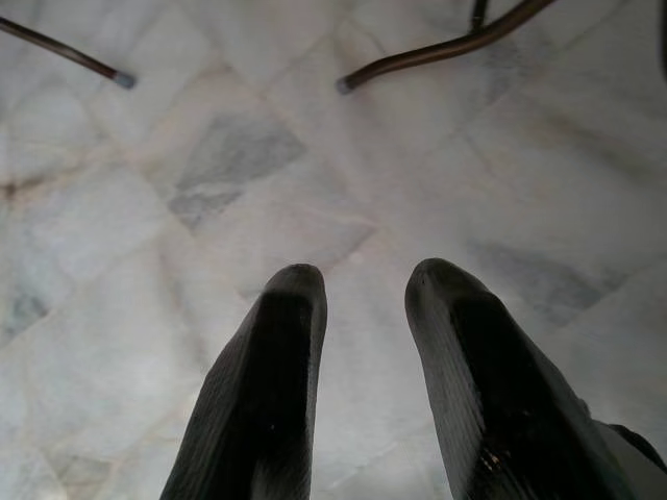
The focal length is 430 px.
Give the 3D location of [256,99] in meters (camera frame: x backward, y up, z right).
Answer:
(-0.778, 0.274, -0.146)

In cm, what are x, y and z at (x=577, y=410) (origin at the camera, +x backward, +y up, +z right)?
(-6.2, -2.4, 3.5)

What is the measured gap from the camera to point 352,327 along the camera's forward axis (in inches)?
26.09

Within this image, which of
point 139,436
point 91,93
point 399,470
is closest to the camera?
point 399,470

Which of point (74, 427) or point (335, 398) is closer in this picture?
point (335, 398)

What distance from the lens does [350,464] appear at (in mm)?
631

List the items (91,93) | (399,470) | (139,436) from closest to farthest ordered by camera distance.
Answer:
(399,470) < (139,436) < (91,93)

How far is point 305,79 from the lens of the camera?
0.768m

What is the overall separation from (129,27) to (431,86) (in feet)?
1.998

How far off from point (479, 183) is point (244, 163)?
40.2 centimetres

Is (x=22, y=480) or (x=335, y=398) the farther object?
(x=22, y=480)

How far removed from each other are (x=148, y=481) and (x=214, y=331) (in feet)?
0.897

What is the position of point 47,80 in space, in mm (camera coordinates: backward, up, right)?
(-861, 342, -588)

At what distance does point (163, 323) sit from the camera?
2.446 feet

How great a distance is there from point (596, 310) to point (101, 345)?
0.825 m

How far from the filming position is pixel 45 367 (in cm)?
79.3

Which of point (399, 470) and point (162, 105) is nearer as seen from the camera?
point (399, 470)

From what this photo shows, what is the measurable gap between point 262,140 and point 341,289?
0.995 ft

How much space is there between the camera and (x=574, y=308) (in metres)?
0.616

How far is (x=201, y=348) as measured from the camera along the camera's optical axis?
717 millimetres

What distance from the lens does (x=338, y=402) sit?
0.647 metres

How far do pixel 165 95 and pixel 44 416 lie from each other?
63.8 cm

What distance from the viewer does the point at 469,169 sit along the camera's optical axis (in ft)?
2.245
